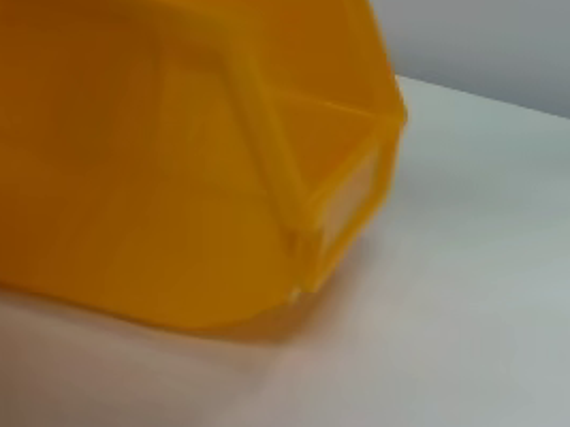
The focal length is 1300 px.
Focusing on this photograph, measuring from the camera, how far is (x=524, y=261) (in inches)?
22.86

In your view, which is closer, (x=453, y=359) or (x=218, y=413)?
(x=218, y=413)

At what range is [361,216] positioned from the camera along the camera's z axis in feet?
1.70

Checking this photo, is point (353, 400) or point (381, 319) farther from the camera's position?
point (381, 319)

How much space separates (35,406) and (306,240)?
0.325 ft

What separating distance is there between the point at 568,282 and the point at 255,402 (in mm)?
191

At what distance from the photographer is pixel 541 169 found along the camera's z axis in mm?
707

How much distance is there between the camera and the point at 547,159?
2.375 feet

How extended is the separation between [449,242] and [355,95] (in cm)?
8.9

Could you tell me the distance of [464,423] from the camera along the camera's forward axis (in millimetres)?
441

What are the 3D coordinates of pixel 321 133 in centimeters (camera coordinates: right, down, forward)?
(1.5, -3.4, 54.5)

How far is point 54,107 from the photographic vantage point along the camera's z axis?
0.44m

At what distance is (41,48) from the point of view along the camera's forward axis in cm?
43.5

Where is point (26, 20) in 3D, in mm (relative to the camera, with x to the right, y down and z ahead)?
(-83, -63, 432)

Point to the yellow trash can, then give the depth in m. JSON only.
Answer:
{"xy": [161, 135], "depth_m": 0.434}

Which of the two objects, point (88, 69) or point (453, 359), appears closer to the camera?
point (88, 69)

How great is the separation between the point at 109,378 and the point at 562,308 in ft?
0.66

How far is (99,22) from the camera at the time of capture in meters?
0.42
